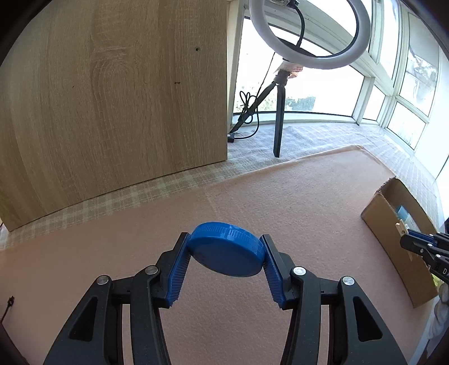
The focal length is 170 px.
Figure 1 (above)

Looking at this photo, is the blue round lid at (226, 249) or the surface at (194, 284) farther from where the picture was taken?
I think the surface at (194, 284).
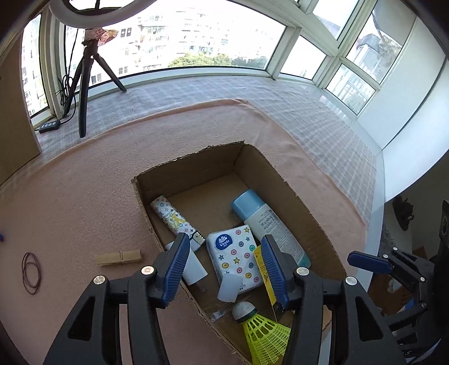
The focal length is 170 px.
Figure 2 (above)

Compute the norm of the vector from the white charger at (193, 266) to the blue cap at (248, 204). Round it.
approx 11 centimetres
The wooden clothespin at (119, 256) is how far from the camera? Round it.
Close to 16 centimetres.
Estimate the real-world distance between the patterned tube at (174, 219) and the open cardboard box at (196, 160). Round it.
The distance is about 8 centimetres.
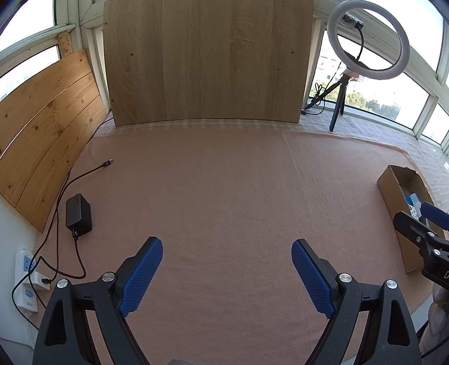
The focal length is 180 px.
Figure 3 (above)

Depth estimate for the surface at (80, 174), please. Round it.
Its depth is about 35 centimetres.
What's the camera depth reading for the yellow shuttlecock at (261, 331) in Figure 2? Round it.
Depth: 13 centimetres.
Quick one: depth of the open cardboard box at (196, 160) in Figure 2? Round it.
That's 21 centimetres.
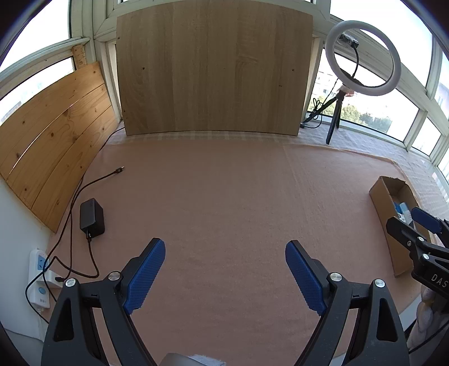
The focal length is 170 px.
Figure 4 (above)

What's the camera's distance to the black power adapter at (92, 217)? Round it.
The depth is 25 centimetres.
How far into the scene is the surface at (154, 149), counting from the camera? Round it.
Estimated at 43 centimetres.
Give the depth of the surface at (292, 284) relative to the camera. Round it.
Roughly 23 centimetres.
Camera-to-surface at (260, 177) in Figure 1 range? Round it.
It's 30 centimetres away.
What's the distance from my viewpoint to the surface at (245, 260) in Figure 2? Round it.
About 18 centimetres from the camera.
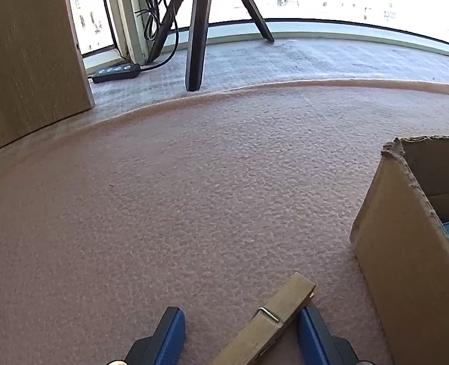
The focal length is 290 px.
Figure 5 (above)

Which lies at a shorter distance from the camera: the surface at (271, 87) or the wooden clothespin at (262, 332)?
The wooden clothespin at (262, 332) is nearer.
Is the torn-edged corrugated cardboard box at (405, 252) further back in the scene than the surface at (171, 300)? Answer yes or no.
no
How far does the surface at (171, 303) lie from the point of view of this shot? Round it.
Its depth is about 12 centimetres.
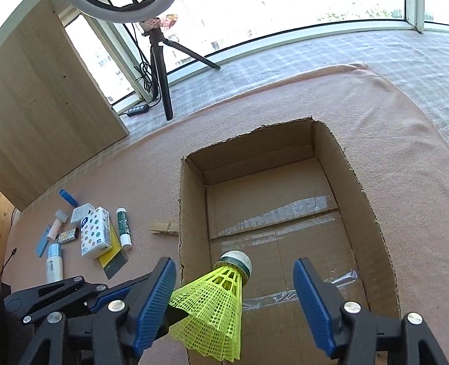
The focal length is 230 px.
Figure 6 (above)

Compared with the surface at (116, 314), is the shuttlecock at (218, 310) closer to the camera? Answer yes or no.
no
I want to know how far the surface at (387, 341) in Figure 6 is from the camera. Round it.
Its depth is about 5 centimetres.
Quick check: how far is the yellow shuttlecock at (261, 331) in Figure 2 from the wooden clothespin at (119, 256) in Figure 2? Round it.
Just about 17 centimetres.
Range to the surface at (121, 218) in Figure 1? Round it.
Looks like 22 centimetres.
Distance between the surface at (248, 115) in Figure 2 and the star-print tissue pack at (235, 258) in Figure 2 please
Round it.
Roughly 36 centimetres in a straight line.
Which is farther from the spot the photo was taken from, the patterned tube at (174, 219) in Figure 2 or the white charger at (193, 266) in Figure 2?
The patterned tube, by depth.
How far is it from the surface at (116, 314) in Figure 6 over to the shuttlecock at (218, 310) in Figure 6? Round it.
Looks like 7 centimetres.
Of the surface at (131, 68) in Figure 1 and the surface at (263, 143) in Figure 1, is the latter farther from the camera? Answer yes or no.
yes
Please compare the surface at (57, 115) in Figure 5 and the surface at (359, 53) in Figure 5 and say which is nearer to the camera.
I'd say the surface at (57, 115) in Figure 5.
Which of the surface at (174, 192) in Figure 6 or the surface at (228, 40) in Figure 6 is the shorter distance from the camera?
The closer one is the surface at (174, 192) in Figure 6.
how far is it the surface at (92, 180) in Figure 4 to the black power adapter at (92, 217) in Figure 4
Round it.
They're about 16 centimetres apart.
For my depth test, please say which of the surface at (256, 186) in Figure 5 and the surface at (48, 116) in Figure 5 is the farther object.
The more distant is the surface at (48, 116) in Figure 5.
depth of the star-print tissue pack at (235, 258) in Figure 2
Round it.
About 18 centimetres.
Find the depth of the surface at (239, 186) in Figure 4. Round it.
It's about 36 centimetres away.
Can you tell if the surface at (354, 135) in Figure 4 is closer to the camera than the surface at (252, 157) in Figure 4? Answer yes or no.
no
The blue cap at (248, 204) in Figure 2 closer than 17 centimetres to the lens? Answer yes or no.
no
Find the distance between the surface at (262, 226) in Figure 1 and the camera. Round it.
I'd estimate 23 centimetres.
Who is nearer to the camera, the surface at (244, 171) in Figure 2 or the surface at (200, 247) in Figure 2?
That would be the surface at (200, 247) in Figure 2.
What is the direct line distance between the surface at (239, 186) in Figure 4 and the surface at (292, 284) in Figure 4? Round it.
They're about 22 centimetres apart.
